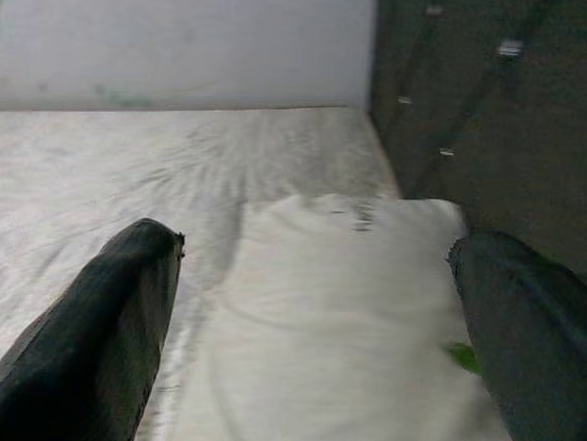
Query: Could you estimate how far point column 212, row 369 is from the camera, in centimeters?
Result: Approximately 40.3 cm.
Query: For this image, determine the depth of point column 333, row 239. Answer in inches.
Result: Approximately 20.3 in.
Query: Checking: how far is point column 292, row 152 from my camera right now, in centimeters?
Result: Approximately 105.4 cm.
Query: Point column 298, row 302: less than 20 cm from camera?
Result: No.
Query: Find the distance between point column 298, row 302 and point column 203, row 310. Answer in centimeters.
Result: Approximately 25.9 cm.
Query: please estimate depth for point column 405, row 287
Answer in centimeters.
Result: Approximately 43.8 cm.
